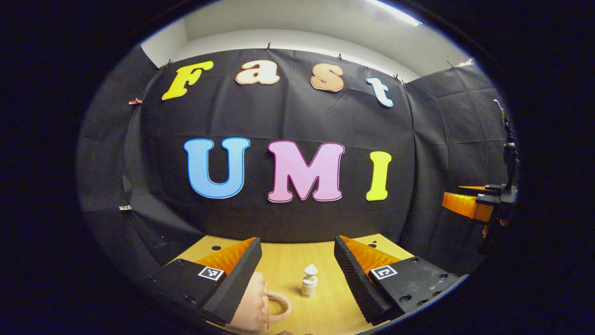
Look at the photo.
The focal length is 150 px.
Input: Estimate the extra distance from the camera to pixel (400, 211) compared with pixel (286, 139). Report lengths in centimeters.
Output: By about 14.1 centimetres.
